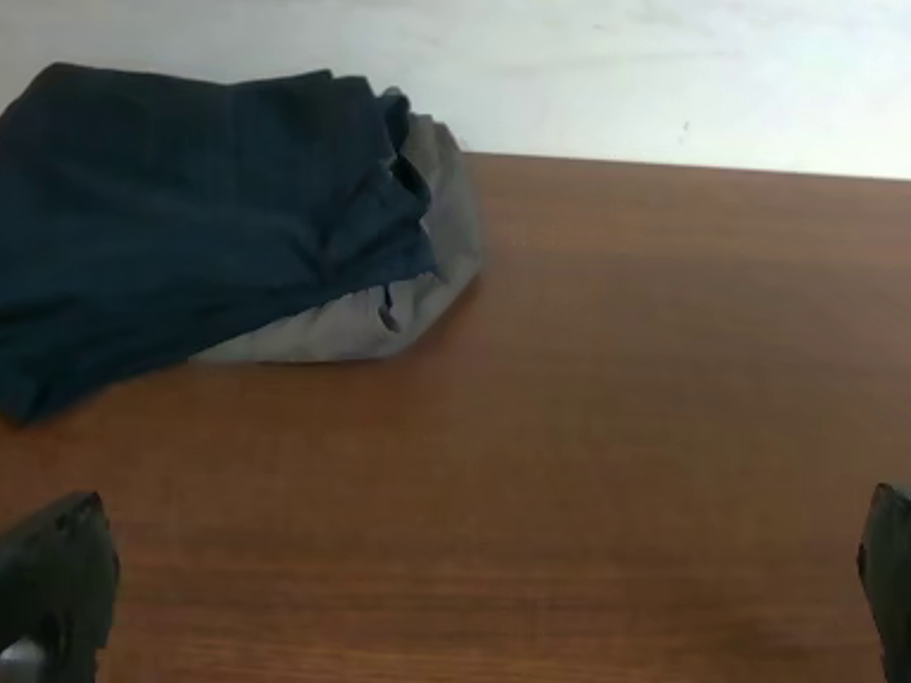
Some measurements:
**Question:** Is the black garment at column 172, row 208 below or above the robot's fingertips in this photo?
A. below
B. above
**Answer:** B

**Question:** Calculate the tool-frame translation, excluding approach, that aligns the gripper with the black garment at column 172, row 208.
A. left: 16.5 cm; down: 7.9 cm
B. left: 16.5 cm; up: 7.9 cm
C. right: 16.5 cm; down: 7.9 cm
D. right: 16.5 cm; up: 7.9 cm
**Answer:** A

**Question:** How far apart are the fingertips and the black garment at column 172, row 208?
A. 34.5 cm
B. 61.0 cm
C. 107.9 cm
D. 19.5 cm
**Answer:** A

